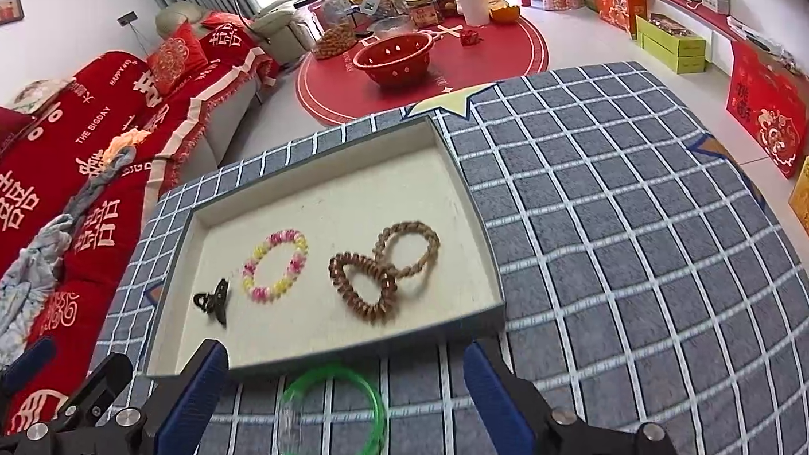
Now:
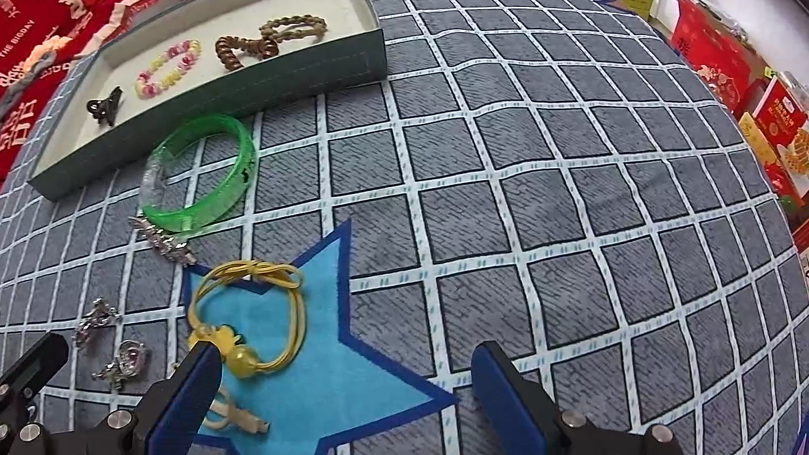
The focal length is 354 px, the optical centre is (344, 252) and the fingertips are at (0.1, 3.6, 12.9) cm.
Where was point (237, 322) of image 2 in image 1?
out of view
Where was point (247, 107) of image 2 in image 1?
[372, 359]
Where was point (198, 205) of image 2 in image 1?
out of view
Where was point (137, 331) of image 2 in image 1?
out of view
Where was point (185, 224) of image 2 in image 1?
out of view
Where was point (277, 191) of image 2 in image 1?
out of view
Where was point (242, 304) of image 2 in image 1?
out of view
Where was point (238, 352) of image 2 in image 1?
out of view
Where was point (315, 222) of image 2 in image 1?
out of view
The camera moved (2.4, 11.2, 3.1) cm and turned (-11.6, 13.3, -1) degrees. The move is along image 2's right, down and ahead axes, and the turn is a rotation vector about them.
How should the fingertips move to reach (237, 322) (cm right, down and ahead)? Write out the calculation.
In image 1: out of view, so can't triangulate
Depth ≈ 14.6 cm
Right of the camera ≈ -4.6 cm
Down from the camera ≈ 3.0 cm
Offset = (right, down, depth) - fingertips = (-4.6, 3.0, 14.6) - (0.1, 3.6, 12.9) = (-4.7, -0.6, 1.7) cm
Is that point where the fingertips would close? no
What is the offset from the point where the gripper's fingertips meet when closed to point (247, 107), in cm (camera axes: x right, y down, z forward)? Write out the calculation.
In image 1: (372, 359)
Lens distortion: too large to triangulate
Depth ≈ 19.7 cm
Right of the camera ≈ -5.9 cm
Down from the camera ≈ -8.8 cm
Offset = (right, down, depth) - fingertips = (-5.9, -8.8, 19.7) - (0.1, 3.6, 12.9) = (-6.0, -12.4, 6.8) cm
Is that point where the fingertips would close? no
